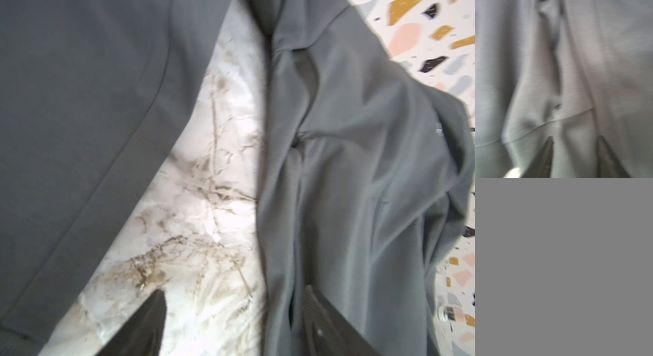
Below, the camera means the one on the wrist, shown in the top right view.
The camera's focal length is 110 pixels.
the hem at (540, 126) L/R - Left.
